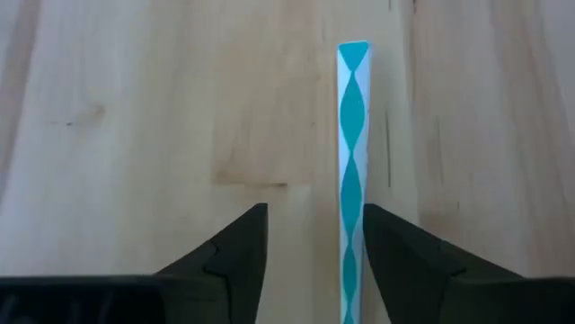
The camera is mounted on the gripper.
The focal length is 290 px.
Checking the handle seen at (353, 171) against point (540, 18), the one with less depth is the handle seen at (353, 171).
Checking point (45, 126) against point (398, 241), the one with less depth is point (398, 241).
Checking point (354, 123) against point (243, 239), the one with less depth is point (243, 239).
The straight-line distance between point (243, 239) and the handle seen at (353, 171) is 0.060 m.
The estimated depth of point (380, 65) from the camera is 0.137 m.
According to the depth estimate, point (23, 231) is 0.119 m from the camera.
